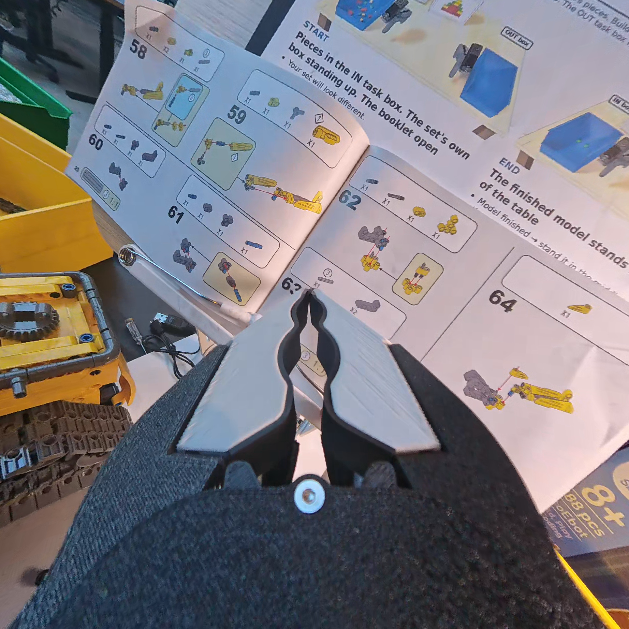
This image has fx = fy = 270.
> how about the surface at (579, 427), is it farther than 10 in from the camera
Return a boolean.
false
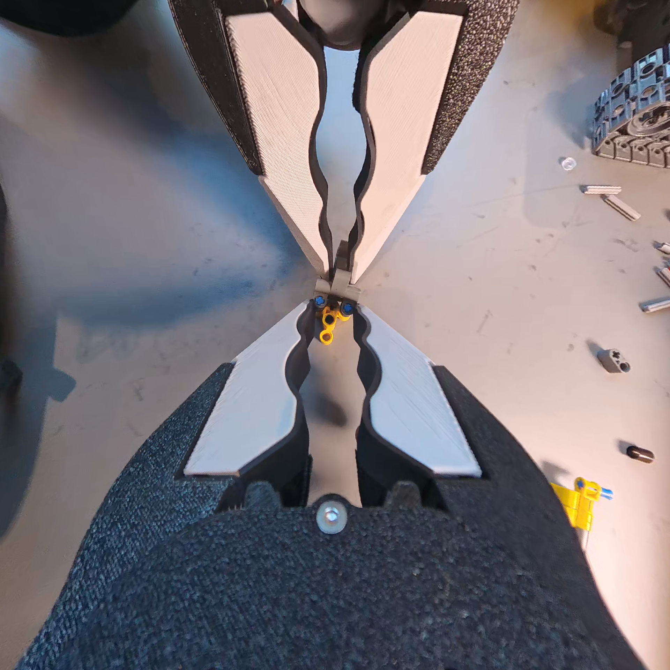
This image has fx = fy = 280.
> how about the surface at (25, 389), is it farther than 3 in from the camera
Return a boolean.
true
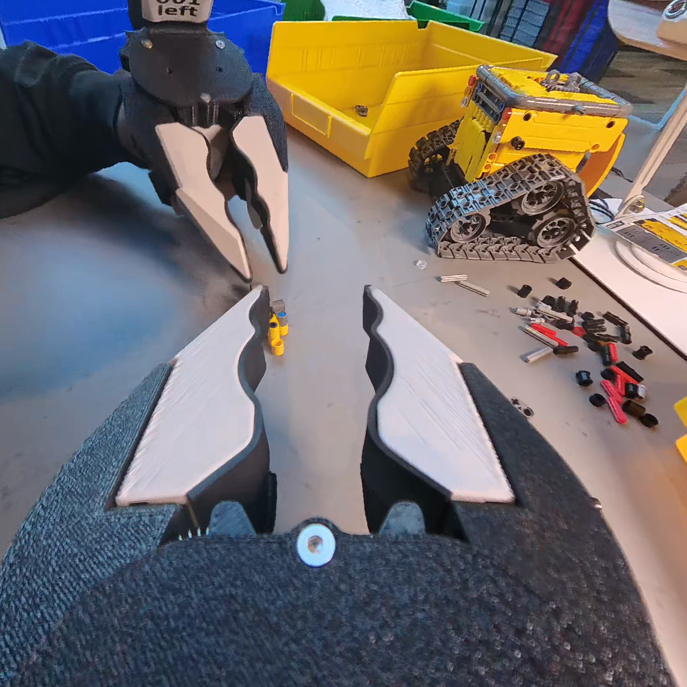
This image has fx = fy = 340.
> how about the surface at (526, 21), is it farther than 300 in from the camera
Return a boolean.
false
